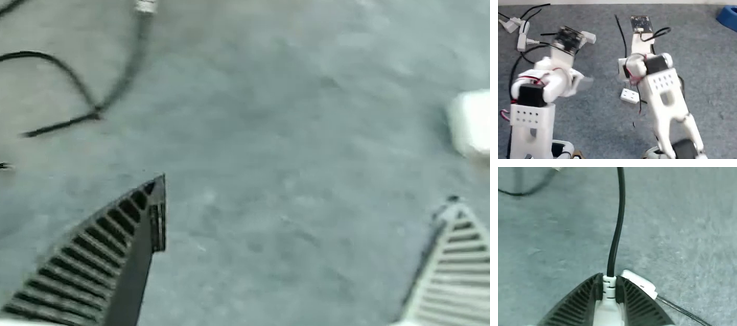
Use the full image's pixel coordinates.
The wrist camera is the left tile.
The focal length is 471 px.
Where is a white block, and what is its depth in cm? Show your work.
Position in the image: (485, 122)
Endpoints: (482, 89), (489, 155)
Apparent size = sqrt((489 - 482)^2 + (155 - 89)^2) = 66 px
True size: about 3.4 cm
Depth = focal length * true size / apparent size = 471 * 3.4 / 66 = 24.3 cm
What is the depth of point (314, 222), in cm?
26.3
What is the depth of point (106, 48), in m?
0.323
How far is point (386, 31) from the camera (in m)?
0.278
